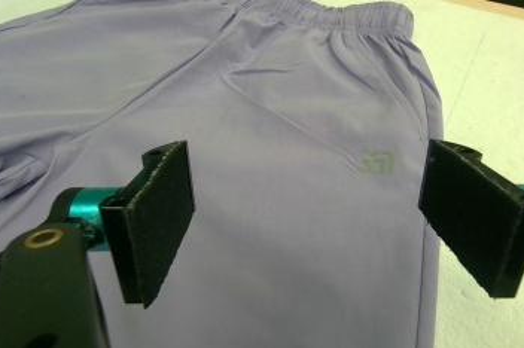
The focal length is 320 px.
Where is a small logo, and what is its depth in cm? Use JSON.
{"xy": [378, 161], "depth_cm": 19.8}
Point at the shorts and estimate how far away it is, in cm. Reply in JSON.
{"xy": [264, 112], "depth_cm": 22.8}
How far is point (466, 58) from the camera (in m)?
0.271
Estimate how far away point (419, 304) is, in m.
0.144
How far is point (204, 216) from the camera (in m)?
0.174
